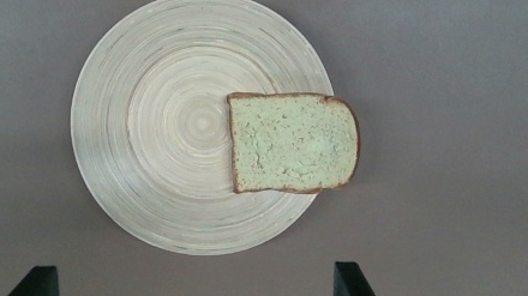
[INFO] the plate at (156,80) left-right relation to gripper: left
[INFO] the bread left-right relation to gripper: right
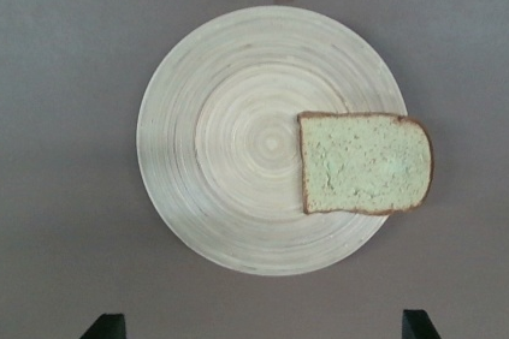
[INFO] the bread at (366,160) left-right relation to gripper: right
[INFO] the crust at (305,114) left-right relation to gripper: right
